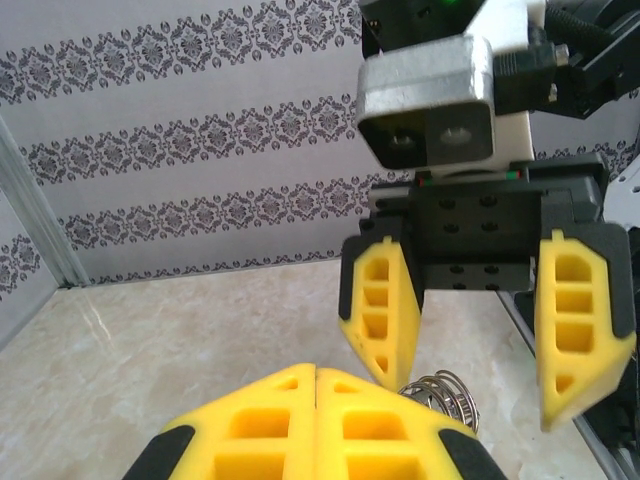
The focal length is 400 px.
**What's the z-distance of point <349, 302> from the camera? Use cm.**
16.3

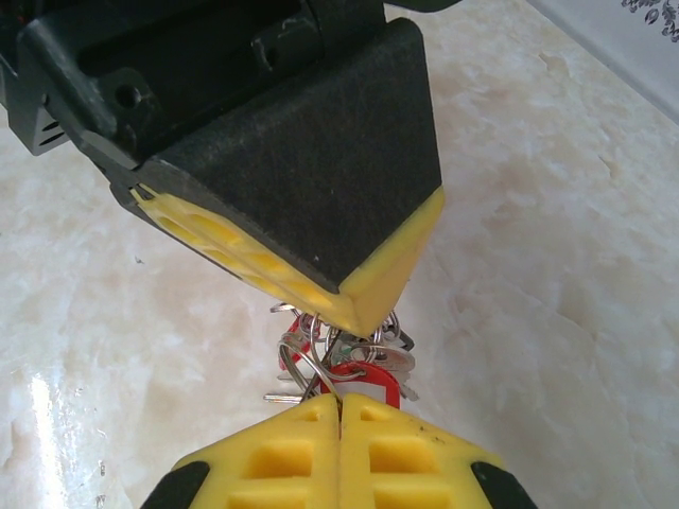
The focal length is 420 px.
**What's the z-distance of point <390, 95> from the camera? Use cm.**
7.8

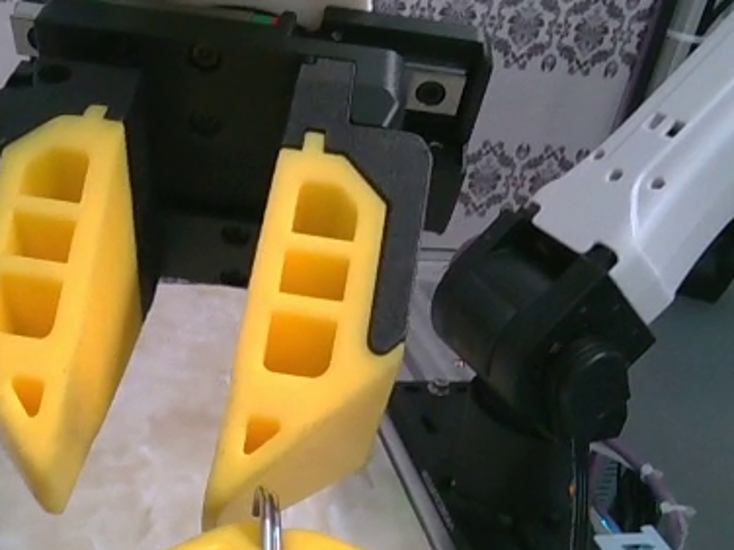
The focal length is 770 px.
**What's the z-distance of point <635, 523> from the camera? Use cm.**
43.7

